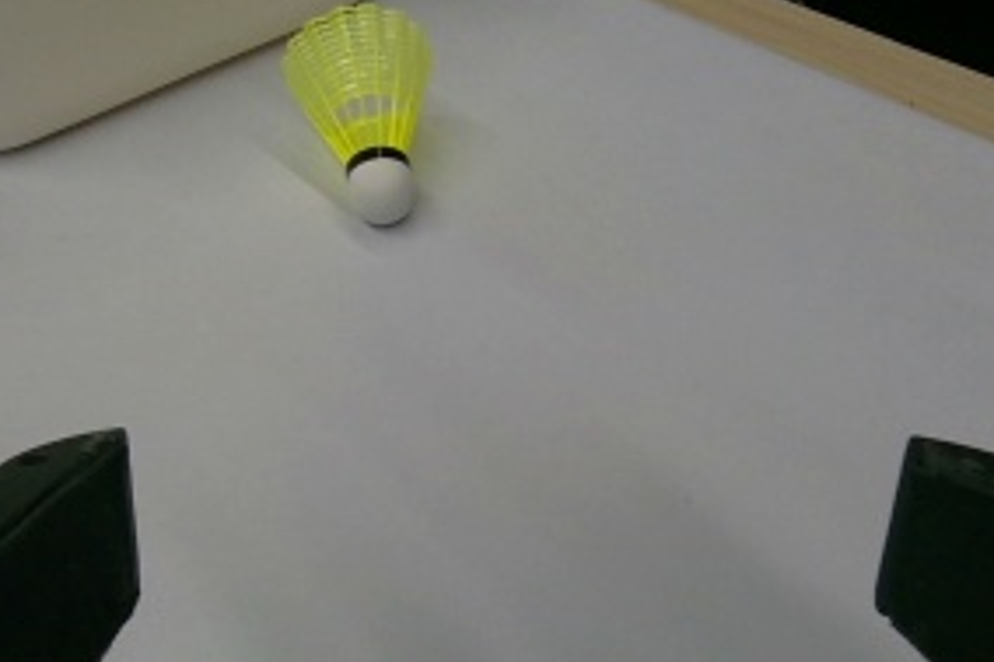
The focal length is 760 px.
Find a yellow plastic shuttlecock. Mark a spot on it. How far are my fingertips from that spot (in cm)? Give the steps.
Where the fingertips would meet: at (489, 440), depth ≈ 11.2 cm
Yellow plastic shuttlecock: at (362, 61), depth ≈ 30.0 cm
Ahead = object depth − fingertip depth = 30.0 − 11.2 = 18.8 cm
Right of the fingertips ≈ -3.5 cm
Down from the fingertips ≈ -13.9 cm
Straight-line distance = √(ahead² + right² + down²) = √(18.8² + (-3.5)² + (-13.9)²) = 23.6 cm
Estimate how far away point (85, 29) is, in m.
0.329
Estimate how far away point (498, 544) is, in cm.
21.8
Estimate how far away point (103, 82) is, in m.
0.348
